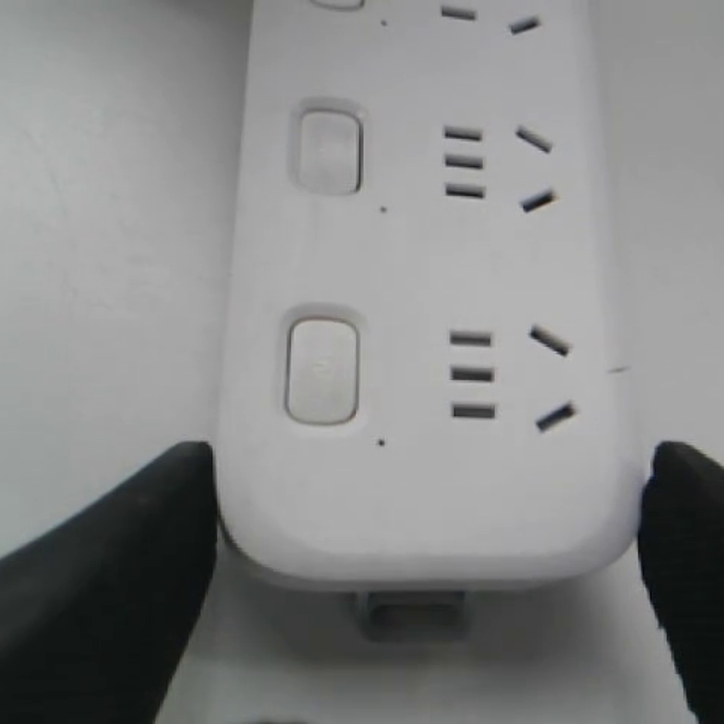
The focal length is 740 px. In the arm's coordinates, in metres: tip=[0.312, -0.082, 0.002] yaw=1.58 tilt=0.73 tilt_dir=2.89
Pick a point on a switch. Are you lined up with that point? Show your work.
Switch: pixel (322, 367)
Going straight down, the gripper lands at: (437, 526)
Error right in the image ≈ -0.022 m
Error up in the image ≈ 0.020 m
Image right, in the arm's axes = (cos(yaw), sin(yaw)) = (cos(1.58), sin(1.58)) = (-0.009, 1.000)
Image up, in the arm's axes = (-sin(yaw), cos(yaw)) = (-1.000, -0.009)
Move = error right × image right + error up × image up = -0.022 × (-0.009, 1.000) + 0.020 × (-1.000, -0.009) = (-0.020, -0.022) m
New position = tip + move = (0.312, -0.082) + (-0.020, -0.022) = (0.292, -0.104) m
Length of the move = √((-0.020)² + (-0.022)²) = 0.030 m
Lined up (within 0.02 m)? 0.030 ≥ 0.02, so no
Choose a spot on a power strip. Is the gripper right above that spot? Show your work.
Power strip: pixel (430, 483)
Going straight down, the gripper lands at: (437, 526)
Error right in the image ≈ -0.006 m
Error up in the image ≈ 0.004 m
Image right, in the arm's axes = (cos(yaw), sin(yaw)) = (cos(1.58), sin(1.58)) = (-0.009, 1.000)
Image up, in the arm's axes = (-sin(yaw), cos(yaw)) = (-1.000, -0.009)
Move = error right × image right + error up × image up = -0.006 × (-0.009, 1.000) + 0.004 × (-1.000, -0.009) = (-0.004, -0.006) m
New position = tip + move = (0.312, -0.082) + (-0.004, -0.006) = (0.308, -0.088) m
Length of the move = √((-0.004)² + (-0.006)²) = 0.007 m
Lined up (within 0.02 m)? 0.007 < 0.02, so yes
